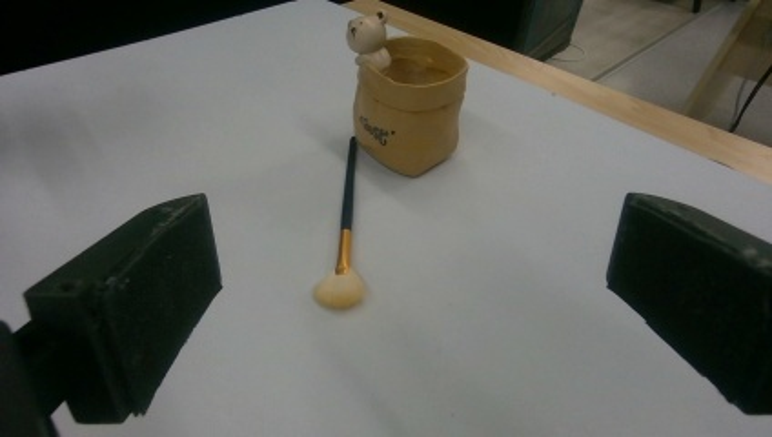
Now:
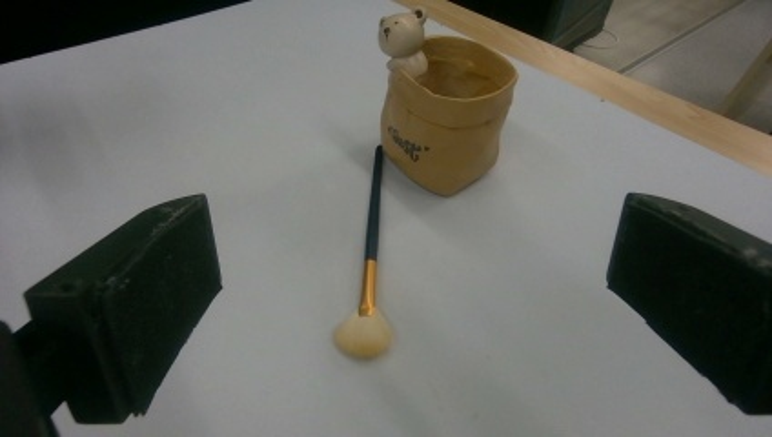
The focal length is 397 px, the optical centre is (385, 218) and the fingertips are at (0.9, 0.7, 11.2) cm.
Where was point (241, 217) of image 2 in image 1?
[230, 202]
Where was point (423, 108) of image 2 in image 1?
[387, 96]
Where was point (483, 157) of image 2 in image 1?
[443, 139]
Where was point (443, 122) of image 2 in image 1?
[405, 107]
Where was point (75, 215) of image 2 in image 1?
[77, 205]
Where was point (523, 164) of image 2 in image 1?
[485, 151]
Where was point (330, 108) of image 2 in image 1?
[308, 107]
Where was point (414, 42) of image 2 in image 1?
[377, 40]
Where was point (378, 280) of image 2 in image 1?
[353, 246]
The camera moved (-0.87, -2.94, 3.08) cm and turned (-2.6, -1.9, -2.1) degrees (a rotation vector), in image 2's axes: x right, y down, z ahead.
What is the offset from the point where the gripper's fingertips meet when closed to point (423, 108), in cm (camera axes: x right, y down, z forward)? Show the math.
Match in image 1: (387, 96)
Lens distortion: small
Without the rotation = (387, 96) rotated by (2.6, 1.9, 2.1) degrees = (405, 76)
Parallax in y = 76 - 108 = -32 px
Pixels from centre = 76 - 218 = -142 px
Depth = (focal length · move down - pixels from centre · move ahead) / parallax = (397 · (-2.94) - (-142) · 3.08) / (-32) = (-1167.18 - (-437.36)) / (-32) = -729.82 / (-32) = 22.8 cm
Right of the camera = (x - centre x) · depth / focal length = (423 - 385) · 22.8 / 397 = 2.2 cm
Down from the camera = (y - centre y) · depth / focal length = (108 - 218) · 22.8 / 397 = -6.3 cm
From the fingertips = (right, down, depth) - fingertips = (2.2, -6.3, 22.8) - (0.9, 0.7, 11.2) = (1.3, -7.0, 11.6) cm
Between the fingers? no
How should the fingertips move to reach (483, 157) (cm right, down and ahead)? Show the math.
Match in image 1: (443, 139)
Lens distortion: small
Without the rotation = (443, 139) rotated by (2.6, 1.9, 2.1) degrees = (460, 122)
Parallax in y = 122 - 157 = -35 px
Pixels from centre = 122 - 218 = -96 px
Depth = (focal length · move down - pixels from centre · move ahead) / parallax = (397 · (-2.94) - (-96) · 3.08) / (-35) = (-1167.18 - (-295.68)) / (-35) = -871.5 / (-35) = 24.9 cm
Right of the camera = (x - centre x) · depth / focal length = (483 - 385) · 24.9 / 397 = 6.1 cm
Down from the camera = (y - centre y) · depth / focal length = (157 - 218) · 24.9 / 397 = -3.8 cm
From the fingertips = (right, down, depth) - fingertips = (6.1, -3.8, 24.9) - (0.9, 0.7, 11.2) = (5.2, -4.5, 13.7) cm
Between the fingers? no
